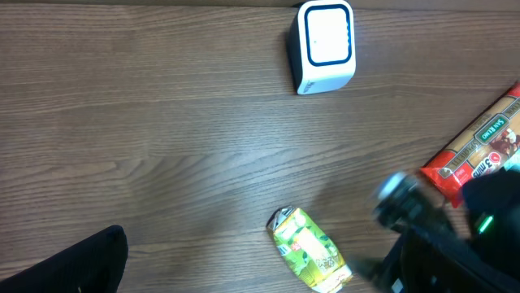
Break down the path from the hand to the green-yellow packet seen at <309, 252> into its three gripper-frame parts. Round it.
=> Right: 7 cm, down: 21 cm and forward: 19 cm.
